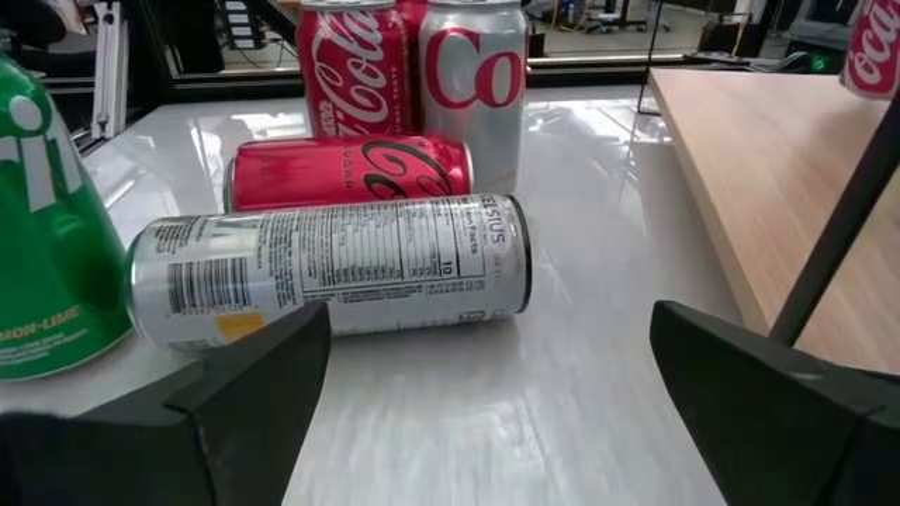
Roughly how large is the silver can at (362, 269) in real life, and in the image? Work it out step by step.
Actual size: about 15.2 cm
Edges: (130, 287), (529, 257)
Size in the image = sqrt((529 - 130)^2 + (287 - 257)^2) = 400 px
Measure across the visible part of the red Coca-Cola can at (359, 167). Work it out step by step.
Actual size: about 12.1 cm
Edges: (225, 178), (470, 159)
Size in the image = sqrt((470 - 225)^2 + (178 - 159)^2) = 246 px
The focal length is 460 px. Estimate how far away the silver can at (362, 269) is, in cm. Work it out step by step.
Distance = focal length * actual size / size in the image = 460 * 15.2 / 400 = 17.5 cm
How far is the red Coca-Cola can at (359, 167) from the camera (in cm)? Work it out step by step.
Distance = focal length * actual size / size in the image = 460 * 12.1 / 246 = 22.6 cm
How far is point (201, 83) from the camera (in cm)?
54.5
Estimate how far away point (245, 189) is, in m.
0.219
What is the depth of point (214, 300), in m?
0.172
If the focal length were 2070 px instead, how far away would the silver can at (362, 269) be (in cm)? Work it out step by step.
Distance = focal length * actual size / size in the image = 2070 * 15.2 / 400 = 78.7 cm
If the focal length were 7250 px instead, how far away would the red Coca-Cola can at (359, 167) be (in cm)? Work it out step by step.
Distance = focal length * actual size / size in the image = 7250 * 12.1 / 246 = 356.6 cm
